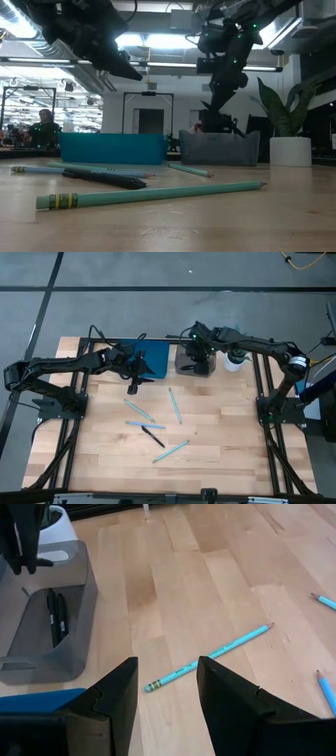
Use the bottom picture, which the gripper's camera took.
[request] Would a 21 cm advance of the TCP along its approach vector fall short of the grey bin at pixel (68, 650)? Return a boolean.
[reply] False
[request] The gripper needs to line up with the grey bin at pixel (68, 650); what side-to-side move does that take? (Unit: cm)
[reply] 9.6 left
